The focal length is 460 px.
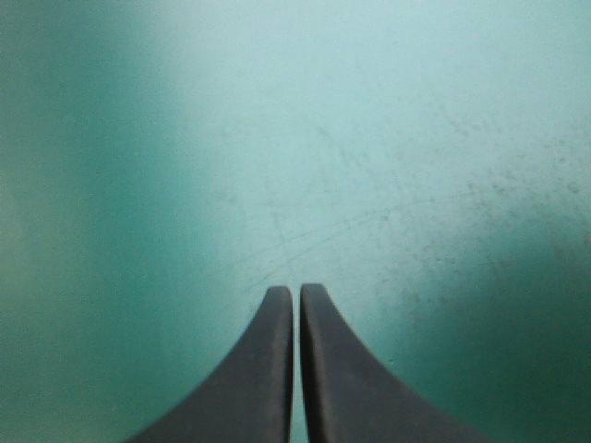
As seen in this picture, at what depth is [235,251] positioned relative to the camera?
1.020 feet

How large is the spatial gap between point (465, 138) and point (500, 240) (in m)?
0.086

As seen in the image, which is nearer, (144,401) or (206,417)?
(206,417)

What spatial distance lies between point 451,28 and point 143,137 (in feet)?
0.935

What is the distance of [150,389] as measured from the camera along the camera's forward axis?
0.271 meters

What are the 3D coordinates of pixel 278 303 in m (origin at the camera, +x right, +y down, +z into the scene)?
(-0.003, 0.024, 0.103)

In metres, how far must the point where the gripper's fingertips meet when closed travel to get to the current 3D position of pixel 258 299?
0.183

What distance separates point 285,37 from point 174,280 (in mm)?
227

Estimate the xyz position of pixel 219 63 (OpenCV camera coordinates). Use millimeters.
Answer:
(-60, -112, 378)

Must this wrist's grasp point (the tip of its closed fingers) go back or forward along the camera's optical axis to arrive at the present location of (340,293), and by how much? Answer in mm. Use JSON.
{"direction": "forward", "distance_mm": 184}

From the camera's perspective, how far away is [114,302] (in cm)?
29.1

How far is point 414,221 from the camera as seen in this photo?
1.085 ft

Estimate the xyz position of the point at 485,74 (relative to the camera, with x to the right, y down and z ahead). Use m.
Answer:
(0.166, -0.107, 0.394)

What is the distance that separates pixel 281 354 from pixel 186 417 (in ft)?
0.077

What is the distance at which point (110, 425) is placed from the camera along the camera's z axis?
26.2 cm

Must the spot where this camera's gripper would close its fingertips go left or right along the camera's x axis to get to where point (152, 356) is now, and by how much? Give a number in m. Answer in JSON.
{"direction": "left", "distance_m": 0.086}

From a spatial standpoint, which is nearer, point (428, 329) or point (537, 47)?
point (428, 329)

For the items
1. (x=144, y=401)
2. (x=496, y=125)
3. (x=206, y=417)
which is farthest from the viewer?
(x=496, y=125)

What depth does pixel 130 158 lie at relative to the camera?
33.5 cm

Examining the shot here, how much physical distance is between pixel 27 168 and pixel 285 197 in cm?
18.3

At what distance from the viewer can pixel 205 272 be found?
0.995ft

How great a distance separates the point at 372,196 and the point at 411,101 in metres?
0.095

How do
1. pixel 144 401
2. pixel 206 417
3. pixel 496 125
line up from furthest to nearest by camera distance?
1. pixel 496 125
2. pixel 144 401
3. pixel 206 417

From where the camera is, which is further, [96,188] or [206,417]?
[96,188]

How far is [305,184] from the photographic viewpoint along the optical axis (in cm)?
33.7

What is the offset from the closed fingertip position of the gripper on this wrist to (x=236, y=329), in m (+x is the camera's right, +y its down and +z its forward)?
(-0.036, 0.051, 0.170)

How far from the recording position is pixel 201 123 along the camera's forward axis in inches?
13.88
